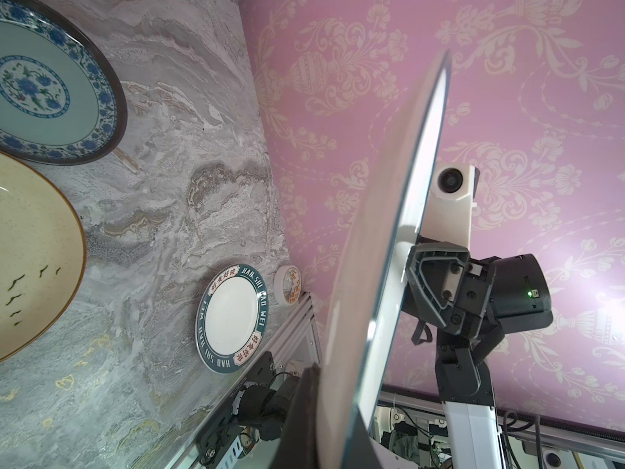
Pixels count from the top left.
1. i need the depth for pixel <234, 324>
51.4 cm.
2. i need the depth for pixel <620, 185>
42.3 cm.
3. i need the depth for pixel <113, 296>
34.2 cm.
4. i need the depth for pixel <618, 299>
47.1 cm.
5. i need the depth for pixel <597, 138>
42.0 cm.
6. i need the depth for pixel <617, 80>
39.0 cm.
